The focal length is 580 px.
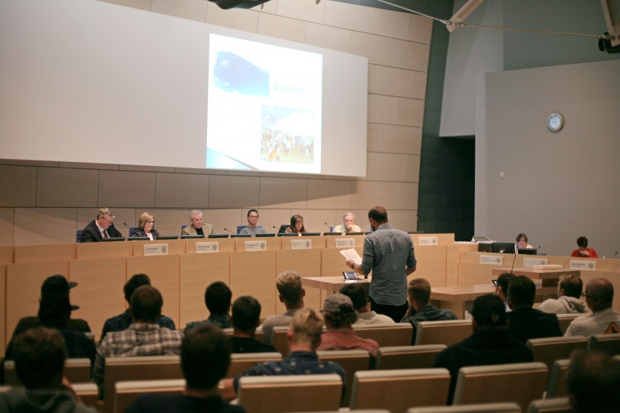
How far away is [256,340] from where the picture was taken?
275 cm

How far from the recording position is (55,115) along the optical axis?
7191 millimetres

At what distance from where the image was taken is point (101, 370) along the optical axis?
2.56m

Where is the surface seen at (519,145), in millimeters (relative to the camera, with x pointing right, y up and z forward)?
(3762, 1097, 10375)

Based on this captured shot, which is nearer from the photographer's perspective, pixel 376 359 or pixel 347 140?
pixel 376 359

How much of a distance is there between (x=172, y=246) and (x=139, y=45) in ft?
10.5

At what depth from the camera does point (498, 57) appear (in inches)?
434

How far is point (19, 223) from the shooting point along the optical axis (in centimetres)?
740

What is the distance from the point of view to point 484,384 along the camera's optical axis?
2.10 m

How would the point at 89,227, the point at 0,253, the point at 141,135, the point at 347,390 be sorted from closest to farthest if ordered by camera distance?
the point at 347,390, the point at 0,253, the point at 89,227, the point at 141,135

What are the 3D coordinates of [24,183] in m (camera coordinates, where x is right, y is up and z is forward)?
(-3.68, 0.30, 7.45)

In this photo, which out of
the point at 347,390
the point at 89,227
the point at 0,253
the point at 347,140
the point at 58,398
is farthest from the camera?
the point at 347,140

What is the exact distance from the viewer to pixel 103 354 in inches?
103

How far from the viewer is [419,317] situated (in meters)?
3.64

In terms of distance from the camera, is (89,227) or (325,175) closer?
(89,227)

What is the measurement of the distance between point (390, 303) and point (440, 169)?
8134 mm

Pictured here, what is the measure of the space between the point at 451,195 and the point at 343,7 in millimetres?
4600

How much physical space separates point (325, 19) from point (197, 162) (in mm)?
3839

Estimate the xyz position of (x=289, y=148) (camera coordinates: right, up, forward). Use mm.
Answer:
(-343, 955, 9508)

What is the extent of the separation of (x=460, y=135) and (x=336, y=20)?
347cm

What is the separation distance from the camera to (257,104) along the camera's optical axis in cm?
902

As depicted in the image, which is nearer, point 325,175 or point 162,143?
point 162,143

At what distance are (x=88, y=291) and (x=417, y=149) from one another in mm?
7916
